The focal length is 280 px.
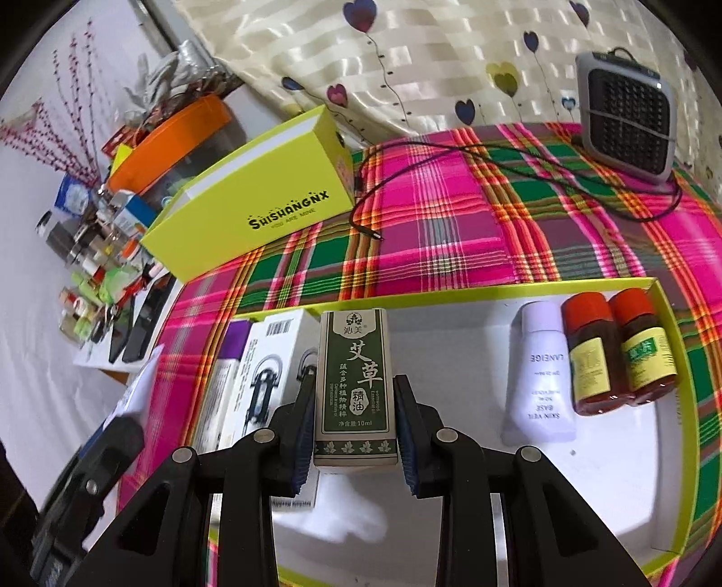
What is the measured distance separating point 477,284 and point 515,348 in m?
0.05

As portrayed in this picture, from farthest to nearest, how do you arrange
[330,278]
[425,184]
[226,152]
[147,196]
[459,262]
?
[226,152], [147,196], [425,184], [330,278], [459,262]

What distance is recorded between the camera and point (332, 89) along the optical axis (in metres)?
0.33

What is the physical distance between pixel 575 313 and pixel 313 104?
0.47 m

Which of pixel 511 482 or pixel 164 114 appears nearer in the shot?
pixel 511 482

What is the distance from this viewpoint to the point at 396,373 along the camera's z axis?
0.509 ft

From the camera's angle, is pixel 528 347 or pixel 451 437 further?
pixel 528 347

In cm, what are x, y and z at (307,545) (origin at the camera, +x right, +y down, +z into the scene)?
(-2.9, 13.1, 11.2)

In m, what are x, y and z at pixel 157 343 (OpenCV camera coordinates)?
(-0.261, 0.043, 0.290)

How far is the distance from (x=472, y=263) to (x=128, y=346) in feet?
1.54

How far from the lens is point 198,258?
12.23 inches

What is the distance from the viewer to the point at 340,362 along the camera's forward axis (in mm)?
113

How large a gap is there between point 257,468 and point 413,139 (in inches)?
15.83

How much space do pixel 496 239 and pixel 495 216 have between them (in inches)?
1.11

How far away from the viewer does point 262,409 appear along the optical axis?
0.12m

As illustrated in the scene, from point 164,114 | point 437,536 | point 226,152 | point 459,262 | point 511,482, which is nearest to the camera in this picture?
point 511,482

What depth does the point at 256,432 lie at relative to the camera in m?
0.08

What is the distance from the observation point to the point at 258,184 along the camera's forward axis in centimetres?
24.2

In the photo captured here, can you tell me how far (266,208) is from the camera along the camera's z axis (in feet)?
0.87

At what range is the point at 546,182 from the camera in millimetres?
200

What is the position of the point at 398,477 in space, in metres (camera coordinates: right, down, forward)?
(0.020, 0.084, 0.122)

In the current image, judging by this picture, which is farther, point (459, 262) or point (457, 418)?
point (459, 262)

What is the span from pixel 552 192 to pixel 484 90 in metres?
0.32
